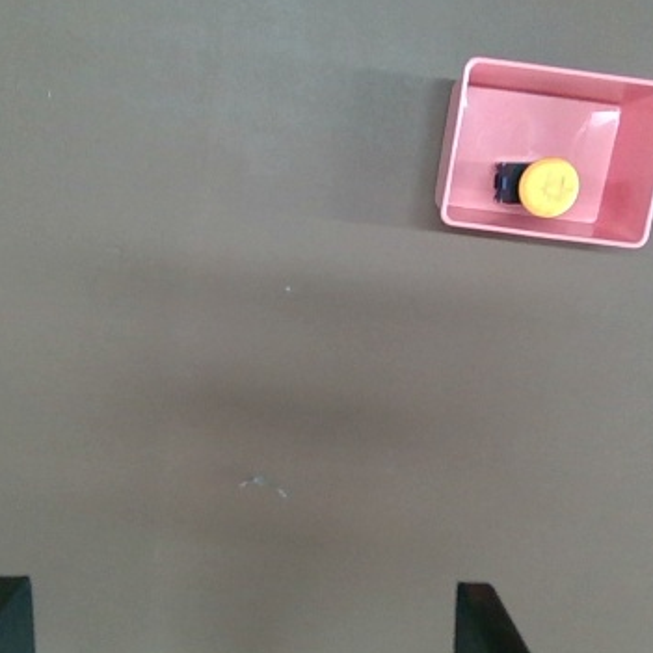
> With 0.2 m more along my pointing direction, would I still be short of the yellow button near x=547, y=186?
yes
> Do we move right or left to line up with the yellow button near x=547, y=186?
right
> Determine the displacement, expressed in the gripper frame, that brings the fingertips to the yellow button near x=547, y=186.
right 0.178 m, up 0.122 m, forward 0.324 m
